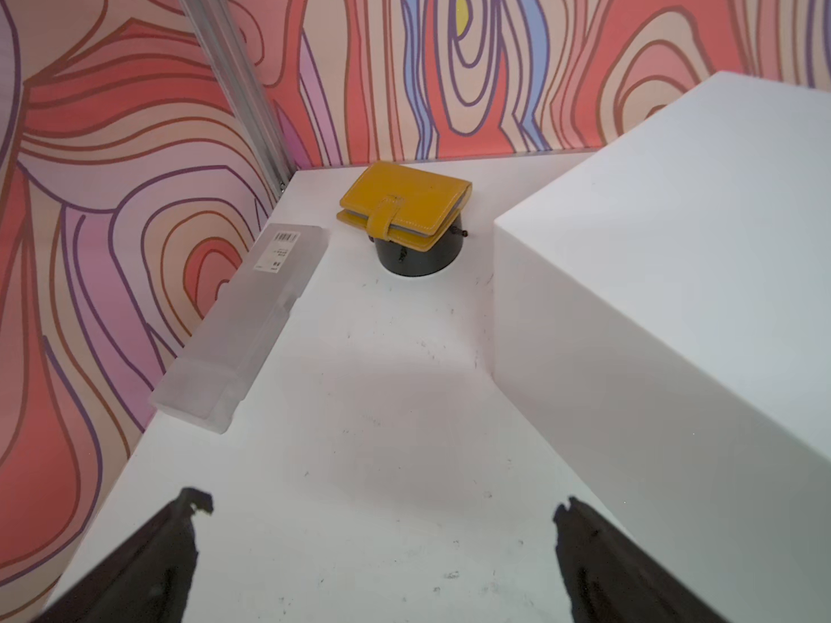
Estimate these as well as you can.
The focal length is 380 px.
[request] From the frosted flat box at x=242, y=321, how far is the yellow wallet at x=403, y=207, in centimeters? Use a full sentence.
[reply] The 3D distance between the frosted flat box at x=242, y=321 and the yellow wallet at x=403, y=207 comes to 17.6 cm.
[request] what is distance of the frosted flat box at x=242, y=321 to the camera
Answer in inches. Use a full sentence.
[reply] The frosted flat box at x=242, y=321 appears at a camera distance of 13.8 in.
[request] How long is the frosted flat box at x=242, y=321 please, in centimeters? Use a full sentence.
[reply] Along its longest axis, the frosted flat box at x=242, y=321 measures 21.1 cm.
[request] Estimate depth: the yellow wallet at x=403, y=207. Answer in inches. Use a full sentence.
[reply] In this image, the depth of the yellow wallet at x=403, y=207 is roughly 13.1 in.
